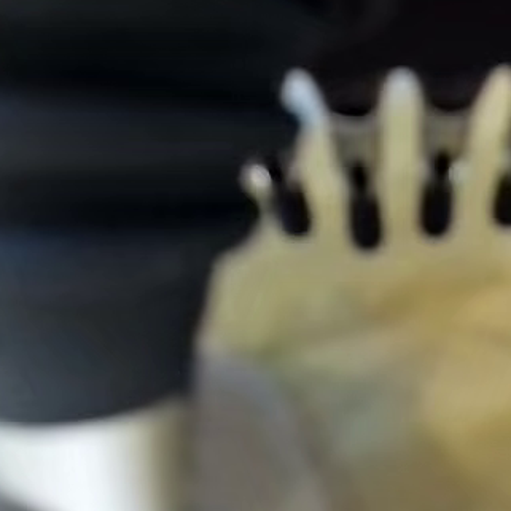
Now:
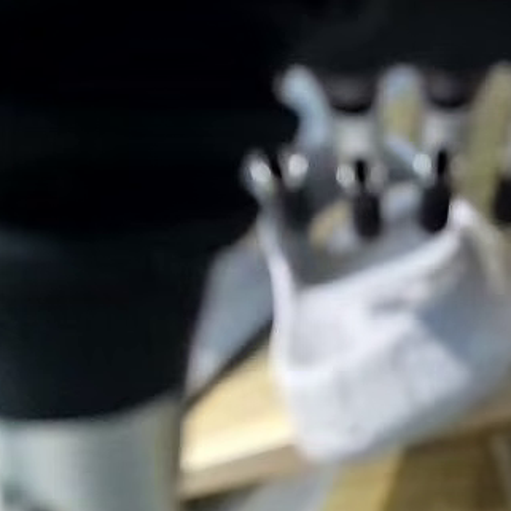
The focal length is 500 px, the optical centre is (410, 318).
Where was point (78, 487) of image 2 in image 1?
moved
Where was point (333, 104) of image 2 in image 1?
on the gripper
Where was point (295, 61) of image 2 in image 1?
on the gripper
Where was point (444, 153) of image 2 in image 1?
on the gripper
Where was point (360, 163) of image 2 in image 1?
on the gripper
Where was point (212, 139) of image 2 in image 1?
on the gripper
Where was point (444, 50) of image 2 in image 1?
on the gripper
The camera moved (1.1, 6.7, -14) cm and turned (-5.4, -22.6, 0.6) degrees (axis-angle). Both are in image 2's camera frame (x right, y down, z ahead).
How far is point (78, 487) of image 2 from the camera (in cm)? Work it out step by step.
Same point in image 1: it moved, so can't triangulate
Depth by eye ≈ 12.4 cm
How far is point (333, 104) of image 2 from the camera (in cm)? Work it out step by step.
Same point in image 1: it moves with the camera, so can't triangulate
Depth by eye ≈ 10.1 cm
